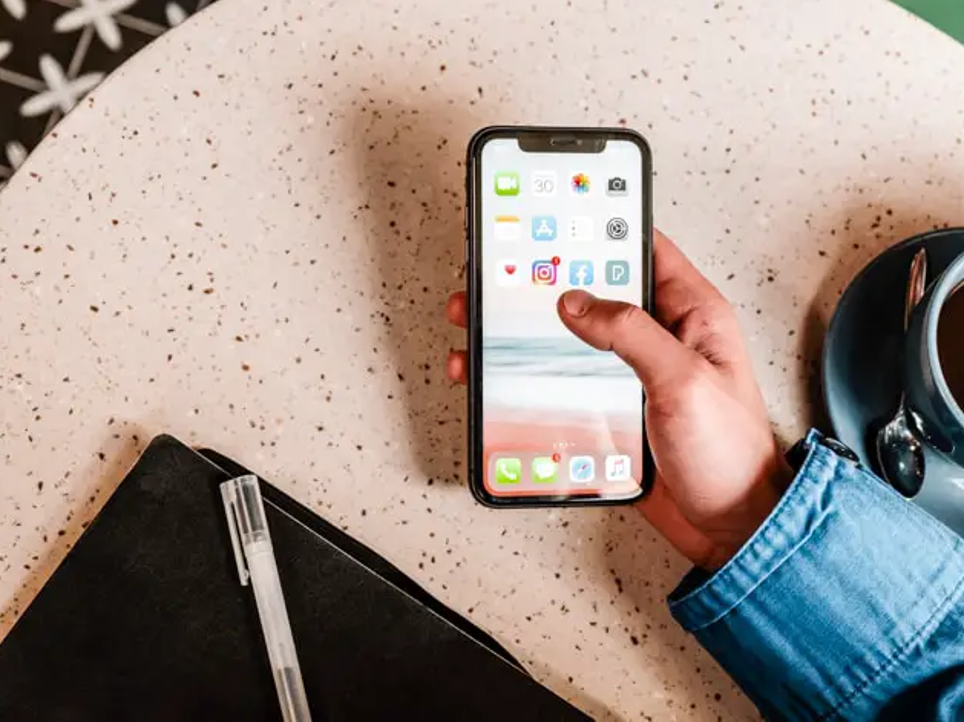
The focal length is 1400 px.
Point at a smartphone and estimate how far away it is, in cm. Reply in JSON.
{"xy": [521, 333], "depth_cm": 58.3}
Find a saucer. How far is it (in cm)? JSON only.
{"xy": [944, 480], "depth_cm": 58.0}
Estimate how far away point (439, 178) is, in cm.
60.1
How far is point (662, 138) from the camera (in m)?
0.607
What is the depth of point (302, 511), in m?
0.575
